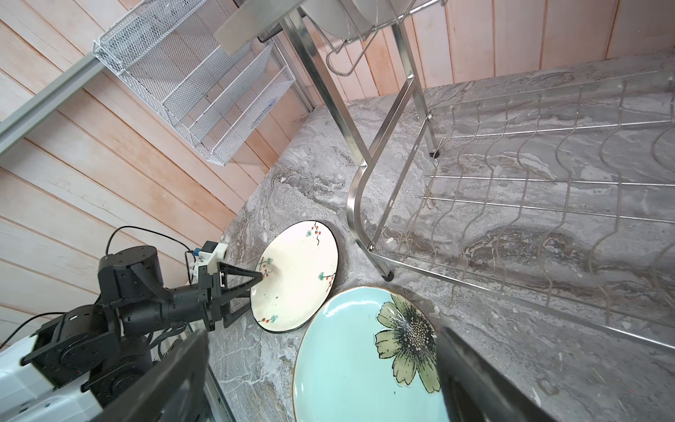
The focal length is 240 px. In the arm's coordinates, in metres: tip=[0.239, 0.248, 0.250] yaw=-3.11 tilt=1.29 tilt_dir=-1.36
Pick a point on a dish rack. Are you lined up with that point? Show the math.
Dish rack: at (357, 204)
Going straight down, the gripper lands at: (446, 411)
Offset right in the picture ≈ -0.016 m
Offset up in the picture ≈ 0.166 m
Picture right, in the arm's axes = (cos(yaw), sin(yaw)) = (cos(-3.11), sin(-3.11)) = (-1.000, -0.032)
Picture up, in the arm's axes = (-sin(yaw), cos(yaw)) = (0.032, -1.000)
Move = offset right × picture right + offset up × picture up = -0.016 × (-1.000, -0.032) + 0.166 × (0.032, -1.000) = (0.021, -0.165) m
Goal = tip + move = (0.239, 0.248) + (0.021, -0.165) = (0.260, 0.083) m
Length of the move = √(0.021² + (-0.165)²) = 0.166 m
Lined up (within 0.02 m)? 0.166 ≥ 0.02, so no
